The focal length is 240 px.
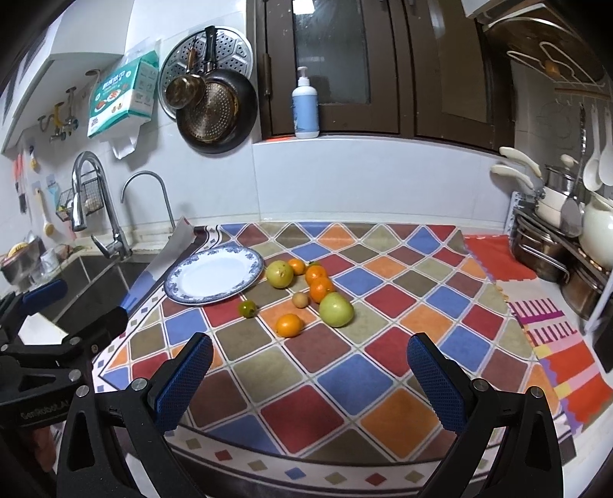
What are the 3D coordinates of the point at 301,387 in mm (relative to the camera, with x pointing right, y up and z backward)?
(-10, -147, -255)

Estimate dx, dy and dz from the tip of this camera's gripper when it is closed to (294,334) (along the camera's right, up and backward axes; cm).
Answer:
(-2.2, -6.2, -19.2)

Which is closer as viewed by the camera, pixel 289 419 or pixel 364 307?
pixel 289 419

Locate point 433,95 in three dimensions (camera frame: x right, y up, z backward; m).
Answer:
(0.332, 0.451, -0.447)

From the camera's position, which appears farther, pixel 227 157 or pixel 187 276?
pixel 227 157

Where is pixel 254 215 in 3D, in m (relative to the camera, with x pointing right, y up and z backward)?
(-0.148, 0.130, -0.622)

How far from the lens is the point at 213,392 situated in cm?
24.4

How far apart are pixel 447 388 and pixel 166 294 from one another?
469 millimetres

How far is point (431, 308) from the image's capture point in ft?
1.17

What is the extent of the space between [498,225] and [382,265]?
0.43 metres

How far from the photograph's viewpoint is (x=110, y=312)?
0.10 metres

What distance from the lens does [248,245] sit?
0.59 metres

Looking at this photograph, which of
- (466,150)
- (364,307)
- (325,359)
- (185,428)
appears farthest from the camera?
(466,150)

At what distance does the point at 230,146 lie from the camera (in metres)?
0.51

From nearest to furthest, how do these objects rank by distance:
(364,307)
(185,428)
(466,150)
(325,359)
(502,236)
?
(185,428)
(325,359)
(364,307)
(466,150)
(502,236)

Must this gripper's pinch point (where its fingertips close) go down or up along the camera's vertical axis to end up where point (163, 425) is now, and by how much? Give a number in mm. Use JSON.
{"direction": "down", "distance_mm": 20}

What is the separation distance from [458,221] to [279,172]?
1.634 ft

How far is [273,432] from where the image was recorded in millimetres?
202

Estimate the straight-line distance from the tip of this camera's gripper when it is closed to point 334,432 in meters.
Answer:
0.16

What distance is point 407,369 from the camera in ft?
0.86

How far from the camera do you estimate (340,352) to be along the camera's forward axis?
29.9cm

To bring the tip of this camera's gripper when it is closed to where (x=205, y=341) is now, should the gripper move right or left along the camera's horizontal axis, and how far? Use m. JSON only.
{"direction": "left", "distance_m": 0.050}

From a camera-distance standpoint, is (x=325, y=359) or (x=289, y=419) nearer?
(x=289, y=419)

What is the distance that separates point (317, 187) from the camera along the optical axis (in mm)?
565

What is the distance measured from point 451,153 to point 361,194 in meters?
0.27

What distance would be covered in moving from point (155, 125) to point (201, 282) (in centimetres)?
49.7

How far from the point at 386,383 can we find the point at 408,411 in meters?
0.05
